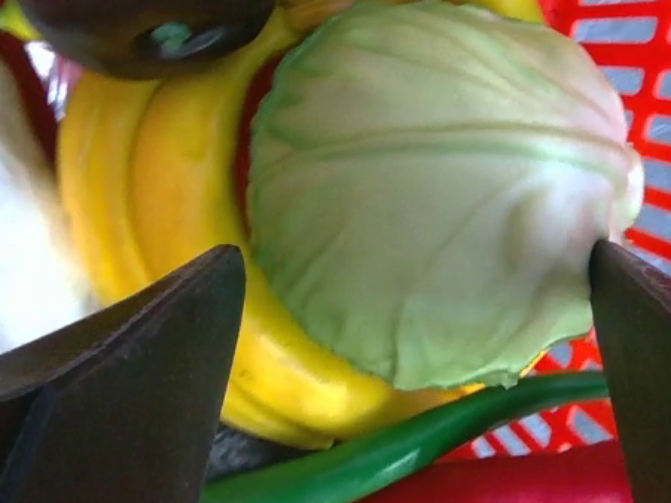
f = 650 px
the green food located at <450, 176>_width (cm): 8.5
